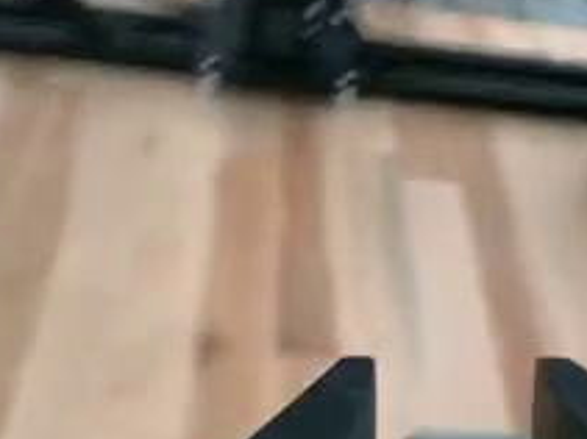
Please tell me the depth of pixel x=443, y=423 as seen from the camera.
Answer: 0.481 m.
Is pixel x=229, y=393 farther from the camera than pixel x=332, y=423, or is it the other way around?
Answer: Pixel x=229, y=393.
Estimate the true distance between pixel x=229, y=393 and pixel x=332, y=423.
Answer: 0.408 m.
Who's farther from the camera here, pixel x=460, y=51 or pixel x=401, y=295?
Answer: Pixel x=460, y=51.
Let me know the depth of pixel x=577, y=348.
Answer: 0.538 m.
